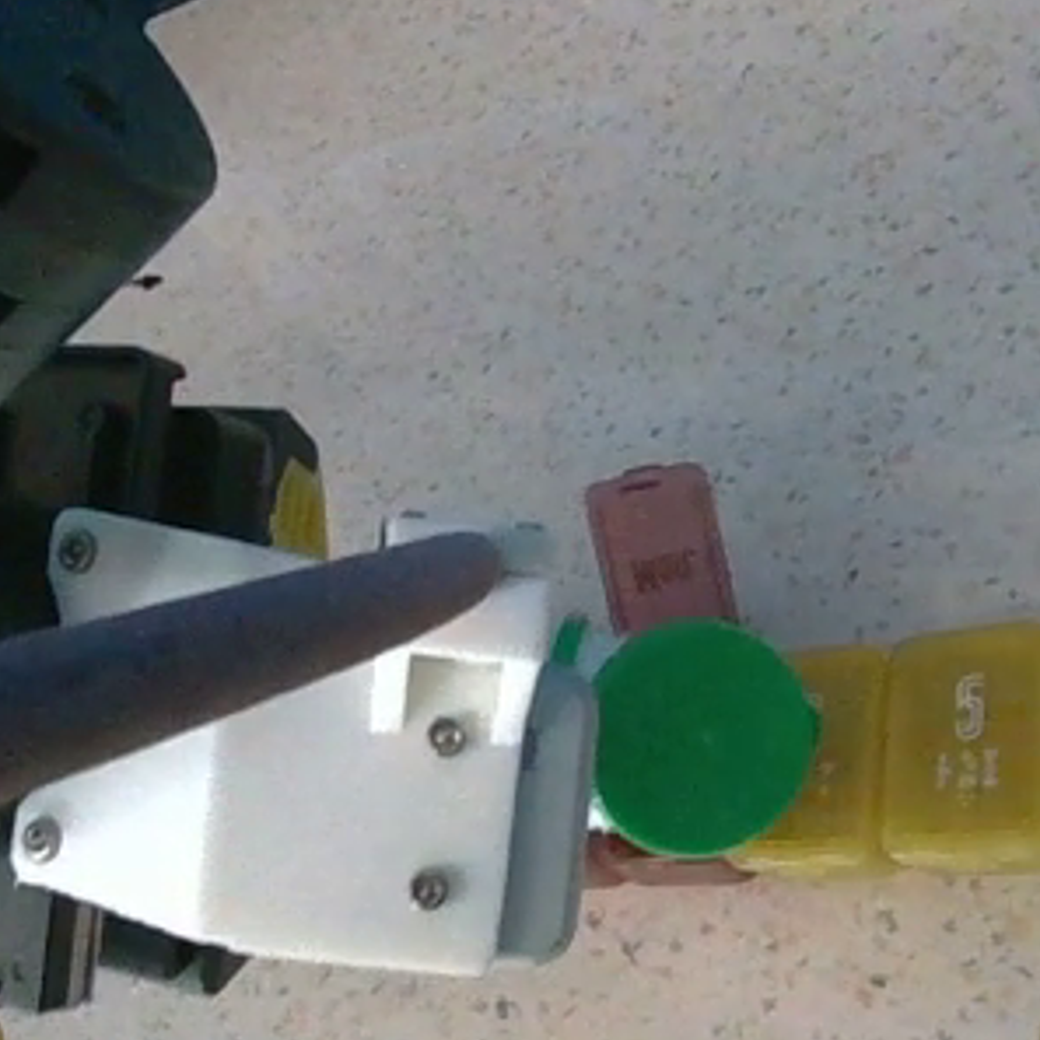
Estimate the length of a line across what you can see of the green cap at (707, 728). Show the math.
Real size ≈ 3.9 cm
Endpoints: (704, 617), (711, 855)
Size in the image = √((711 - 704)² + (855 - 617)²) = 238 px
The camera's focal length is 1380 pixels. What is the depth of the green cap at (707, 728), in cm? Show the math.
Depth = focal length × real size / size in the image = 1380 × 3.9 / 238 = 22.6 cm
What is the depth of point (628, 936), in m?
0.272
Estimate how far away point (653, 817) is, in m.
0.226
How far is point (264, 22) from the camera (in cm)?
66.9
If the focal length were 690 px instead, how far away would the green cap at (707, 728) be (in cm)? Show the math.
Depth = focal length × real size / size in the image = 690 × 3.9 / 238 = 11.3 cm
